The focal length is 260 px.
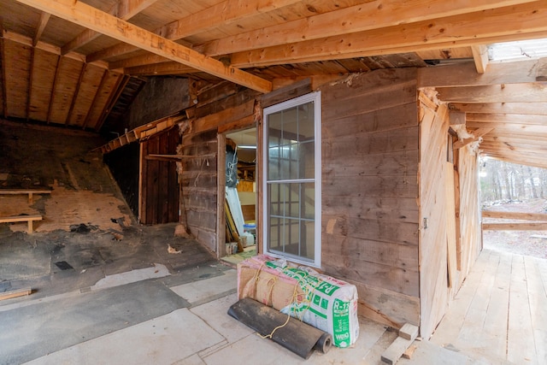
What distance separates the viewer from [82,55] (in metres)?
5.01

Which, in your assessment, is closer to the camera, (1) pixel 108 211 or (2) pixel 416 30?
(2) pixel 416 30

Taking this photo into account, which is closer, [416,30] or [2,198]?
[416,30]

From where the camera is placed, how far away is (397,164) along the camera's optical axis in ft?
8.03

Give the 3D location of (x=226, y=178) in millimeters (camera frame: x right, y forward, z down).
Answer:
(-964, 5477, -88)

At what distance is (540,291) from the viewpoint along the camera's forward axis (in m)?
4.12

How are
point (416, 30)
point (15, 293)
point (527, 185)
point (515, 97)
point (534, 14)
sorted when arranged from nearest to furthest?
point (534, 14) < point (416, 30) < point (515, 97) < point (15, 293) < point (527, 185)

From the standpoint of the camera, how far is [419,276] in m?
2.32

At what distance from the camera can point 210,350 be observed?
2143 mm

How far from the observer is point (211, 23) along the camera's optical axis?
226 cm

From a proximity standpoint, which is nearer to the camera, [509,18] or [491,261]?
[509,18]

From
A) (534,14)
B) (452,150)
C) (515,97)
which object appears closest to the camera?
(534,14)

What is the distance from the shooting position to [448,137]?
3506 mm

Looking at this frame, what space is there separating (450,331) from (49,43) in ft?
23.6

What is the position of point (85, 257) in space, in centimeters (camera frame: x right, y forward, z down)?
(-279, 391, 111)

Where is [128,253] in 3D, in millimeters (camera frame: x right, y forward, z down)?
(-2338, 4270, 1145)

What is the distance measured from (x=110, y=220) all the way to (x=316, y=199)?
4.18 meters

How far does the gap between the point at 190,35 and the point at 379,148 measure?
2.12 m

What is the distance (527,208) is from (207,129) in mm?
18308

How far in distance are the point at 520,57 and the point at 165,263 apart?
4.70 m

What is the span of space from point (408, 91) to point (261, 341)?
2.57 metres

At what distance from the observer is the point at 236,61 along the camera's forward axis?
9.98ft

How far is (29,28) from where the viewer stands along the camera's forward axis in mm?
4043
